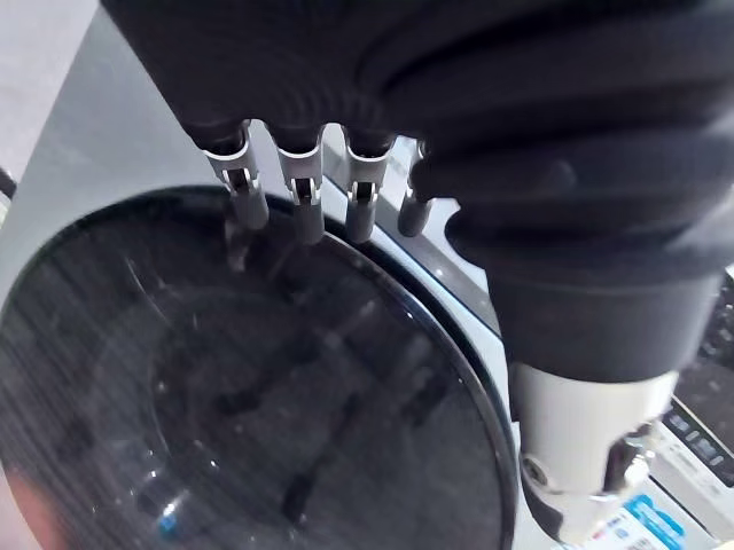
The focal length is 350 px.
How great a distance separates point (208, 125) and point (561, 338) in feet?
0.311

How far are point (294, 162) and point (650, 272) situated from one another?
0.126 metres

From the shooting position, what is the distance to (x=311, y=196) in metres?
0.164

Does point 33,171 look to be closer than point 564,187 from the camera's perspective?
No

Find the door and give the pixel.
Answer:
(229, 400)

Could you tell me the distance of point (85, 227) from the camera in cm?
21.6

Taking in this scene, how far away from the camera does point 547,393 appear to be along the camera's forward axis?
87 millimetres

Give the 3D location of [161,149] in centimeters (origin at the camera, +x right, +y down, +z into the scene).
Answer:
(-13.4, -8.6, 21.8)

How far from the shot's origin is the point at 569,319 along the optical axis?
0.201 feet

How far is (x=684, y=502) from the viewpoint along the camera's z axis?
0.637 feet

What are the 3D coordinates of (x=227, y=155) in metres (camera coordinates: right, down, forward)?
(-0.058, -0.052, 0.136)

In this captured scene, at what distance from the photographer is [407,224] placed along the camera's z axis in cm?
17.9

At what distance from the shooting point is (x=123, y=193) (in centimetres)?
23.3

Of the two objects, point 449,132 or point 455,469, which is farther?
point 455,469

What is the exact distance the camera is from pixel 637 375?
0.245 ft

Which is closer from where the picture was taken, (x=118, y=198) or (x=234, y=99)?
(x=234, y=99)

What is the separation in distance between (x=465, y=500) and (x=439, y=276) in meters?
0.150
